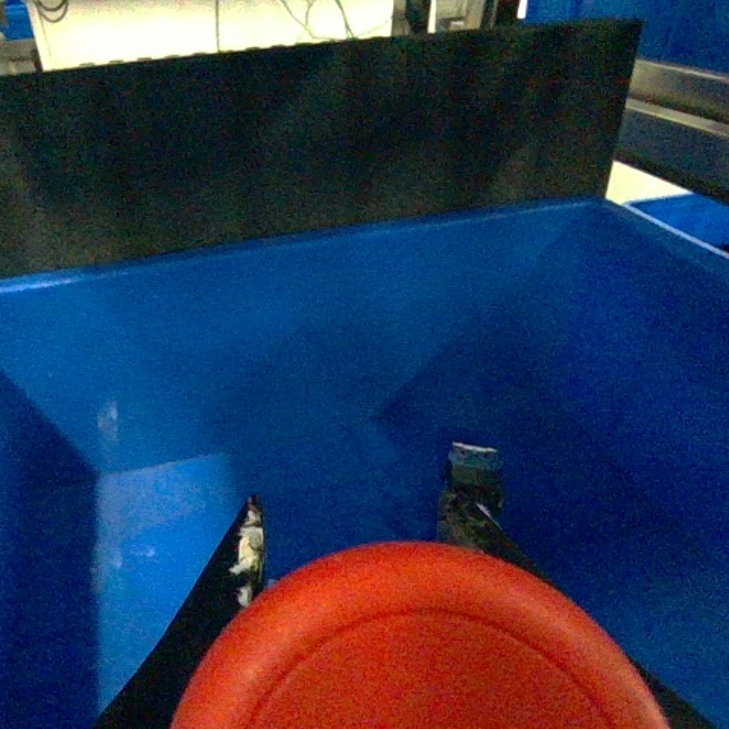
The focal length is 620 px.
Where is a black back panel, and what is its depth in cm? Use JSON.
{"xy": [242, 145], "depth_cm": 37.3}
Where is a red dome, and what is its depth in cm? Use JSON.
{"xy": [422, 637], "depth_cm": 6.6}
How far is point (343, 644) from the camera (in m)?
0.07
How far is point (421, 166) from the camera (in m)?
0.41
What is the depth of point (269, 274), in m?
0.40
